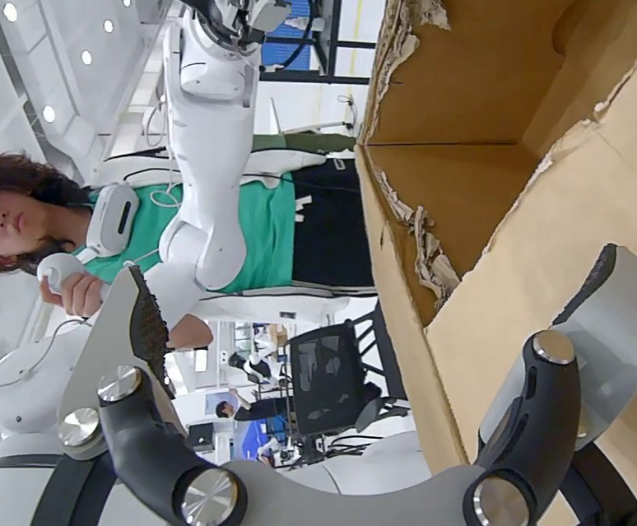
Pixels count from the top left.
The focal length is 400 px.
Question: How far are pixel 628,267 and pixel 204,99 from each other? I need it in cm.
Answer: ~50.4cm

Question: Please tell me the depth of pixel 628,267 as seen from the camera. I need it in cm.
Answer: ~8.1cm

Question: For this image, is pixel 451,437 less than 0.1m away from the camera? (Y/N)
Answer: N

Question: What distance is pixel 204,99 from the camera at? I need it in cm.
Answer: ~49.0cm

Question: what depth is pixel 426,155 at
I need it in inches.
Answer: ~12.5in

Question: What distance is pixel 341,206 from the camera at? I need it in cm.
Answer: ~88.4cm

